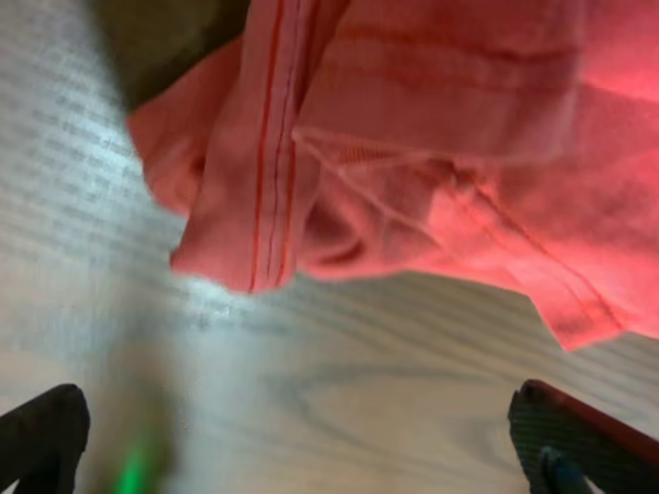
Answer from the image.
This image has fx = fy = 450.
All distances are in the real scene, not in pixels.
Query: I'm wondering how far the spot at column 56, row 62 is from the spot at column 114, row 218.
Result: ~0.046 m
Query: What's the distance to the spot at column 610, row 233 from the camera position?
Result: 0.129 m.
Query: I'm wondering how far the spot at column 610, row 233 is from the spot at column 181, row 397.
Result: That's roughly 0.168 m.
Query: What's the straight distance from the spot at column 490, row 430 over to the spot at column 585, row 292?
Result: Estimated: 0.134 m.
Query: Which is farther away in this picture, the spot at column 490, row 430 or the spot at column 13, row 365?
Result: Probably the spot at column 490, row 430.
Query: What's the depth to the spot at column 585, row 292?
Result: Close to 0.143 m.
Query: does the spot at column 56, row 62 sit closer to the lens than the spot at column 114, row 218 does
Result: Yes.
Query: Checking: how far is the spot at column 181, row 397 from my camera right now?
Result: It's about 0.188 m away.
